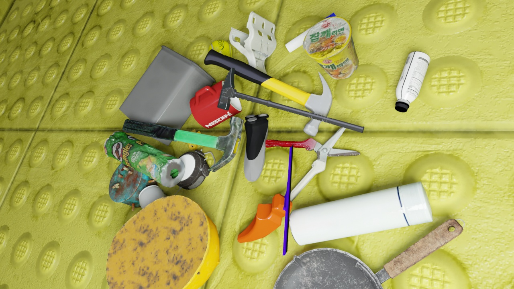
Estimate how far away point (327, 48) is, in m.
0.71
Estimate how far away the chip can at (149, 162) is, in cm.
88.7
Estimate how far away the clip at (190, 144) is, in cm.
94.3
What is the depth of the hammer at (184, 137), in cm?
87.5
